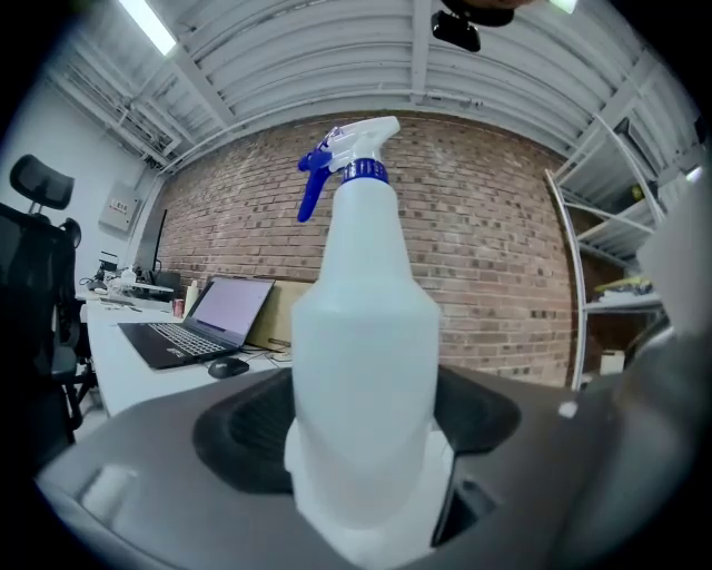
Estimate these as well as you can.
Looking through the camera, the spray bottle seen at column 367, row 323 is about 57 millimetres away.
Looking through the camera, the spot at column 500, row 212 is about 735 millimetres away.
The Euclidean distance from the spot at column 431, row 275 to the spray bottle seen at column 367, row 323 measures 744 millimetres.
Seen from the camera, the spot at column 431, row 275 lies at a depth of 726 millimetres.
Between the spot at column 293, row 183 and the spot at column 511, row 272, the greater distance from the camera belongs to the spot at column 293, row 183.
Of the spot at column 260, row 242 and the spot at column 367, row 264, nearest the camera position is the spot at column 367, row 264.
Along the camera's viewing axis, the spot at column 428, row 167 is 832 millimetres out.
